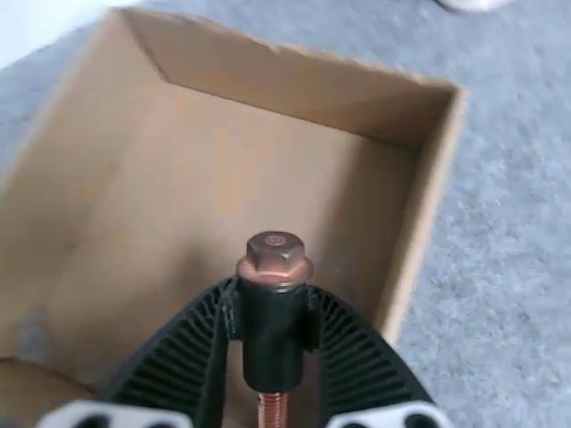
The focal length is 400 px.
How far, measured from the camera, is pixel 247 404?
168mm

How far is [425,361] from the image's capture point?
0.542ft

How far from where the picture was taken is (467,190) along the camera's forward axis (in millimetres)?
186

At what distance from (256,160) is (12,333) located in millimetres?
137

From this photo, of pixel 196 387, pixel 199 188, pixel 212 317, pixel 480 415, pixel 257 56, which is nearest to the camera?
pixel 196 387

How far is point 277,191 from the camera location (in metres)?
0.197

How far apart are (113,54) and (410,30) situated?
15.0 centimetres

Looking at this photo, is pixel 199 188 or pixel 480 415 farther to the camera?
pixel 199 188

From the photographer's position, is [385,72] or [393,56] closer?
[385,72]

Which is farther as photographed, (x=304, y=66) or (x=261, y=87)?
(x=261, y=87)

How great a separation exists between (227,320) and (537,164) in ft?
0.518

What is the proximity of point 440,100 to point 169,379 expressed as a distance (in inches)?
5.38

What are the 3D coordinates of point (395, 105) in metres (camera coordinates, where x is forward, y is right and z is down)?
(0.170, 0.042, -0.046)

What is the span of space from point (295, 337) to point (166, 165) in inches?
5.08

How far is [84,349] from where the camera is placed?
0.184 meters

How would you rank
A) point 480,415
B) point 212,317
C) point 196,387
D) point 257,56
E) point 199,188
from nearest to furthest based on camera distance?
point 196,387 < point 212,317 < point 480,415 < point 257,56 < point 199,188

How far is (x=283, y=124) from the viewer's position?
208 mm

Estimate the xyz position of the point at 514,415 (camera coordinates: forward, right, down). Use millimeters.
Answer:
(154, 84, 77)

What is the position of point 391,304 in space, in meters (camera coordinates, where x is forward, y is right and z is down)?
(0.132, 0.031, 0.030)

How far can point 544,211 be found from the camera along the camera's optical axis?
17.7 centimetres

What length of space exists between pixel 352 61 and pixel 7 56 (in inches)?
7.90

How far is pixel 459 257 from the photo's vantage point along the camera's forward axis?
0.581 feet

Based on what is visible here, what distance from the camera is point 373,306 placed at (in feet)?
0.568
